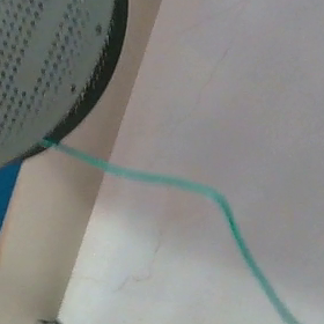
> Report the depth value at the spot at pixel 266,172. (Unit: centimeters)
approx. 53.2 centimeters
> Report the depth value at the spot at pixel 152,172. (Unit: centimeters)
approx. 69.2 centimeters
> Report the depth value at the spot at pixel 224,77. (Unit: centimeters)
approx. 63.6 centimeters
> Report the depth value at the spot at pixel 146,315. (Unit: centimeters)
approx. 60.5 centimeters
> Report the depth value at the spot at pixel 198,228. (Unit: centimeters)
approx. 58.3 centimeters
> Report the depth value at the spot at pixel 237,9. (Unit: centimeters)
approx. 65.6 centimeters
